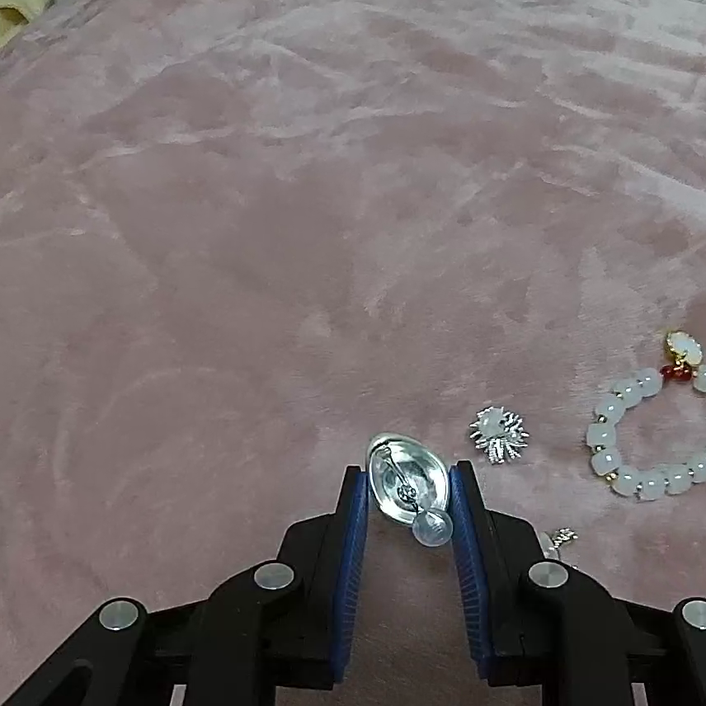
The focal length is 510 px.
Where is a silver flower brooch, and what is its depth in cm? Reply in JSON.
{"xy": [499, 435], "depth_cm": 16.1}
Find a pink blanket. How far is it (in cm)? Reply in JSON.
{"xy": [313, 199], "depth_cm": 22.1}
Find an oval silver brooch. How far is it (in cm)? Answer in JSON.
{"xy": [400, 487], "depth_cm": 11.6}
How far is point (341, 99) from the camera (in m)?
0.27
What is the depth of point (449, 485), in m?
0.12
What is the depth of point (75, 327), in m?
0.18
